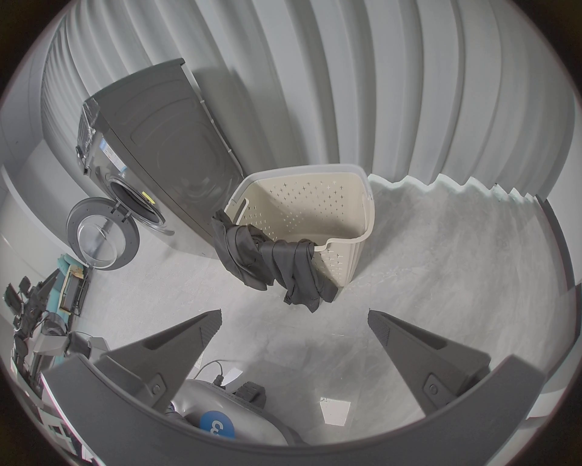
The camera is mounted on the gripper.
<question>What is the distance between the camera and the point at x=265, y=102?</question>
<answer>Close to 0.573 metres.</answer>
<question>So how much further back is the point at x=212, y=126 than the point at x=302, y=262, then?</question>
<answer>Around 0.193 metres, I think.</answer>
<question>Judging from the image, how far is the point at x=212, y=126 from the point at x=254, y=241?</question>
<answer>0.559 metres or so.</answer>
